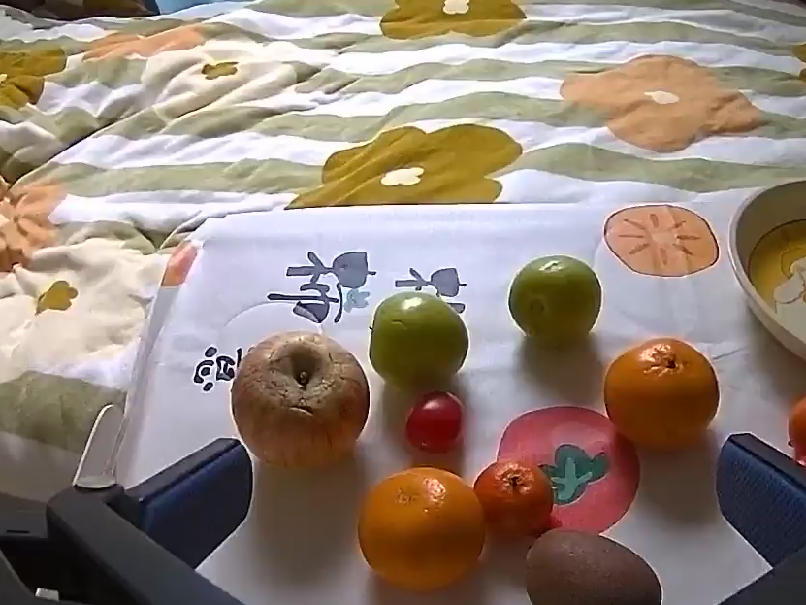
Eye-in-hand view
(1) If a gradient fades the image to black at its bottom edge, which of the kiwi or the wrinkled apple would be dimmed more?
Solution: the kiwi
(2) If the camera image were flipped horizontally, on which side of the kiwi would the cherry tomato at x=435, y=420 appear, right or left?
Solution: right
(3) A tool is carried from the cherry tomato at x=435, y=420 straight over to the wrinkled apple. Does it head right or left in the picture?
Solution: left
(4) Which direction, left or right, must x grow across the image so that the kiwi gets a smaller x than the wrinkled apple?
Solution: left
